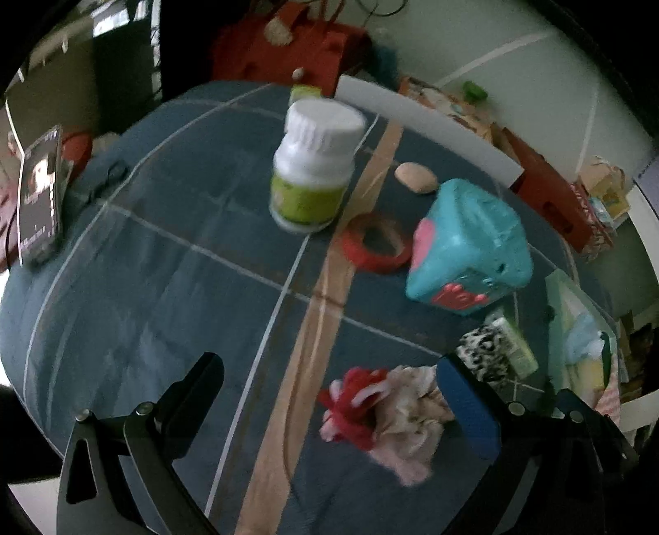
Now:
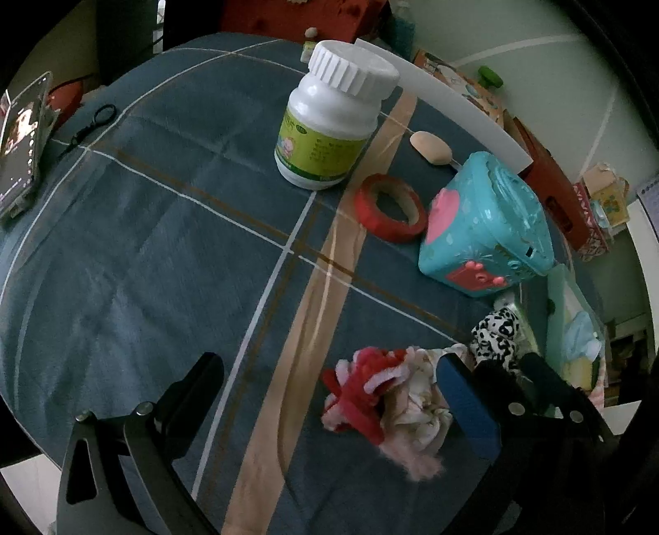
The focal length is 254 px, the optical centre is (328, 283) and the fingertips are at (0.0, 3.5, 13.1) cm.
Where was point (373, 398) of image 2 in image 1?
[360, 410]
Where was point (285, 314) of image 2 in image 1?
[285, 345]
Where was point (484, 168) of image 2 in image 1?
[452, 195]
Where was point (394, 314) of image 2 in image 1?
[382, 338]
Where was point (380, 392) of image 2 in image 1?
[367, 406]
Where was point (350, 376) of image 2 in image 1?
[341, 393]
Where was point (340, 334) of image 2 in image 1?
[334, 359]
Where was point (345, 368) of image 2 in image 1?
[337, 387]
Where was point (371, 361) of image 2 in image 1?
[357, 379]
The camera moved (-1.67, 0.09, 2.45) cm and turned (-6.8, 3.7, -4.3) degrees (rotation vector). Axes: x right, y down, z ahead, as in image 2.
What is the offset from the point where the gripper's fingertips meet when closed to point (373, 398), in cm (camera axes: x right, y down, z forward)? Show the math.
Same point in image 1: (360, 410)
Lens distortion: small
With the camera's turn undone = (360, 410) rotated by (6.8, -3.7, 4.3) degrees = (334, 375)
Shift in x = 334 − 373 = -39 px
Pixels from centre = 334 − 328 = 6 px
Depth = (focal length × move right − pixels from centre × move ahead) / shift = (254 × (-1.67) − 6 × 2.45) / (-39) = (-424.18 − 14.7) / (-39) = -438.88 / (-39) = 11.3 cm
Right of the camera ≈ 2.2 cm
Down from the camera ≈ 5.6 cm
From the fingertips = (right, down, depth) − fingertips = (2.2, 5.6, 11.3) − (0.0, 3.5, 13.1) = (2.2, 2.1, -1.8) cm
If I closed now, would that point be between the fingertips? maybe
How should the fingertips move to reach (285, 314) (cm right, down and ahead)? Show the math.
Same point in image 1: (285, 345)
Lens distortion: small
With the camera's turn undone = (285, 345) rotated by (6.8, -3.7, 4.3) degrees = (266, 310)
Shift in x = 266 − 285 = -19 px
Pixels from centre = 266 − 328 = -62 px
Depth = (focal length × move right − pixels from centre × move ahead) / shift = (254 × (-1.67) − (-62) × 2.45) / (-19) = (-424.18 − (-151.9)) / (-19) = -272.28 / (-19) = 14.3 cm
Right of the camera = (x − centre x) × depth / focal length = (285 − 328) × 14.3 / 254 = -2.4 cm
Down from the camera = (y − centre y) × depth / focal length = (314 − 283) × 14.3 / 254 = 1.7 cm
From the fingertips = (right, down, depth) − fingertips = (-2.4, 1.7, 14.3) − (0.0, 3.5, 13.1) = (-2.4, -1.8, 1.2) cm
If I closed now, would that point be between the fingertips? no
